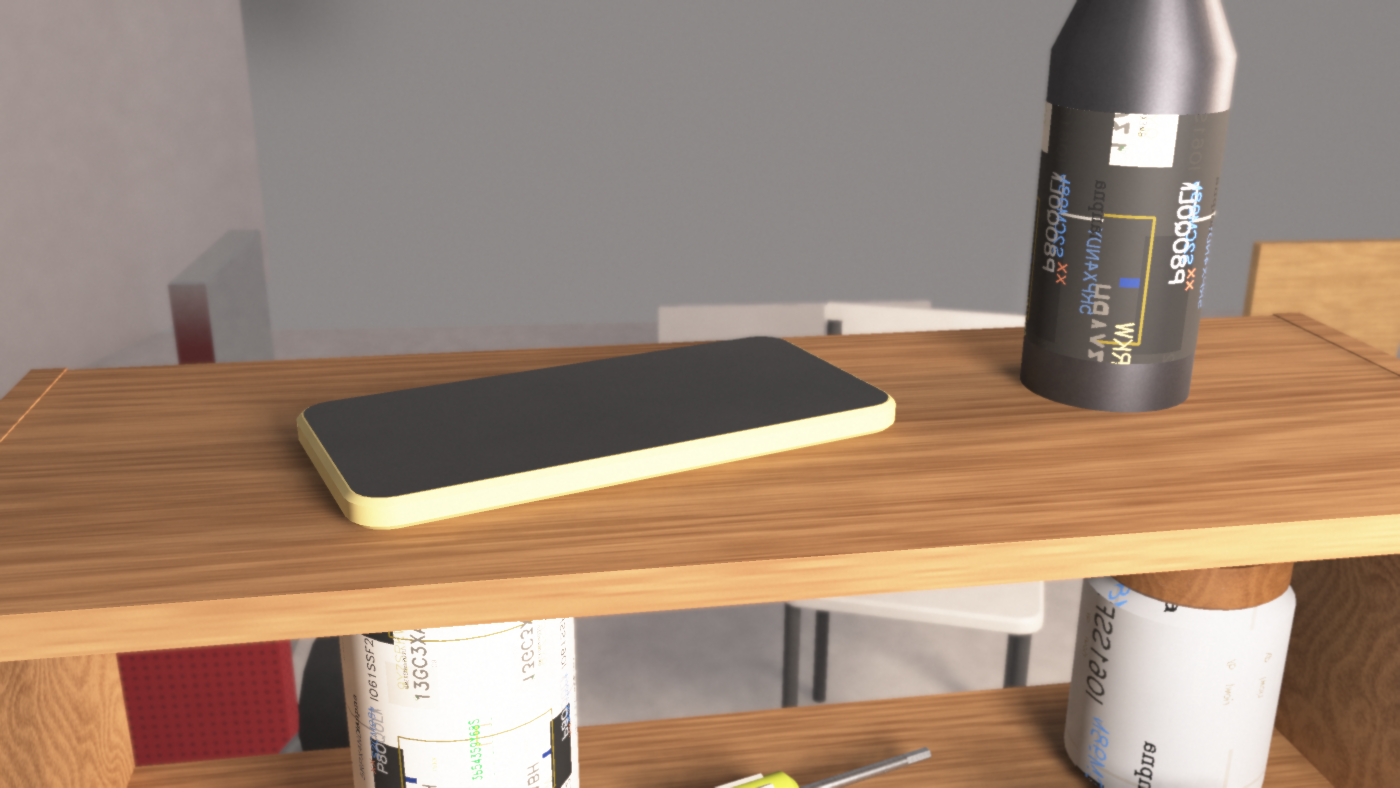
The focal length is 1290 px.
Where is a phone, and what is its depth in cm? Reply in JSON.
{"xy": [579, 428], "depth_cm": 34.3}
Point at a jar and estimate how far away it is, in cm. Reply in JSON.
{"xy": [1179, 676], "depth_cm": 41.6}
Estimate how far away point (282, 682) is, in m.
2.27
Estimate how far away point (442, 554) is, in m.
0.29
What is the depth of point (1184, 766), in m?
0.43
